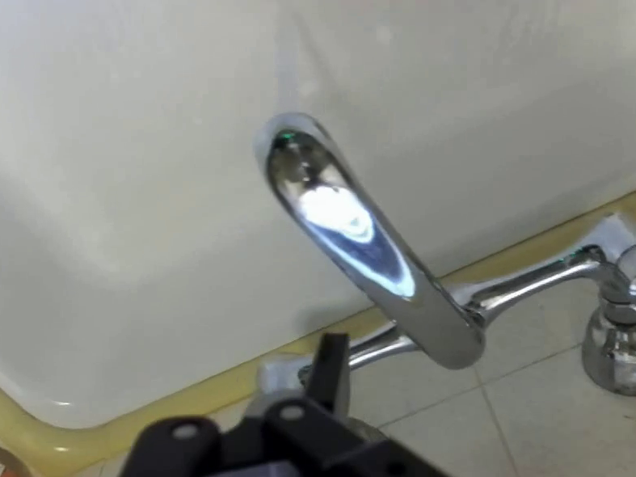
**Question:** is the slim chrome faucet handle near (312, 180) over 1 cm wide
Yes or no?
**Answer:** Yes.

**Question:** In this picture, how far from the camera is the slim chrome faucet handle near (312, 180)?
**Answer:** About 7.9 in.

